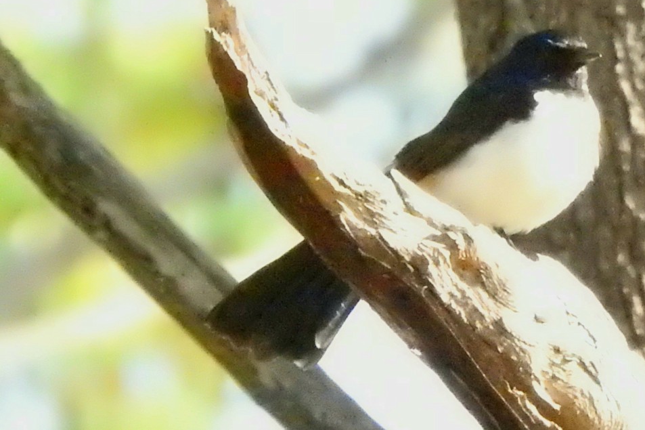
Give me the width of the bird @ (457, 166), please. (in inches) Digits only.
2.0

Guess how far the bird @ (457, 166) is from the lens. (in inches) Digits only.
25.0

